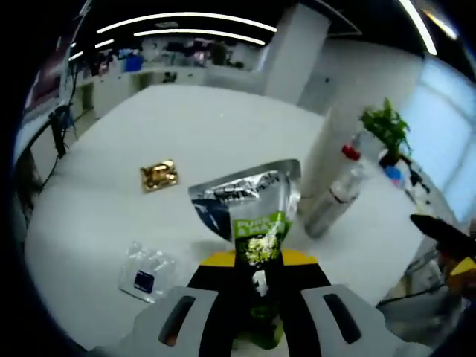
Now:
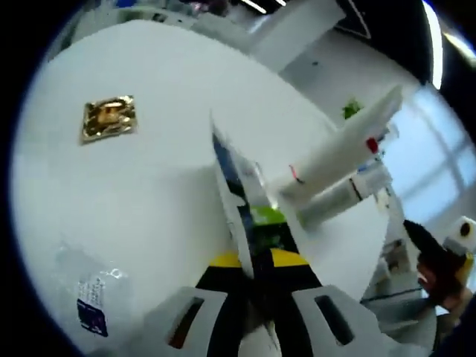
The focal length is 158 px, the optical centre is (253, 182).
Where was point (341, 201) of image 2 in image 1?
[327, 208]
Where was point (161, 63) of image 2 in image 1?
[185, 128]
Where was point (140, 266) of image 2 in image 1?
[185, 255]
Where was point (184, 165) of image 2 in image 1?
hidden
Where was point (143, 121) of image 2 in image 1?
[183, 176]
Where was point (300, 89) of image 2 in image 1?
[322, 110]
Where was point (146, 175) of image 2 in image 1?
[190, 208]
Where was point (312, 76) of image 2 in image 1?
[328, 94]
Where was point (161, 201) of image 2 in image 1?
[199, 221]
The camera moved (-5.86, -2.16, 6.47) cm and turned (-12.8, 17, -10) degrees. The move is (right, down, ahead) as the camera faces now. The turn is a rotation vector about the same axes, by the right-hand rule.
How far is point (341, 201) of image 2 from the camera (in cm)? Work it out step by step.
Match in image 1: (327, 208)
Lens distortion: too large to triangulate
Depth by eye ≈ 14.8 cm
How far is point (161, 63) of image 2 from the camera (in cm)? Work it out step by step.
Match in image 1: (185, 128)
Lens distortion: too large to triangulate
Depth by eye ≈ 19.0 cm
